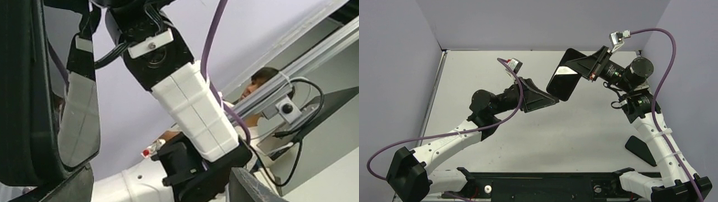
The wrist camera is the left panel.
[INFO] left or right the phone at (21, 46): Left.
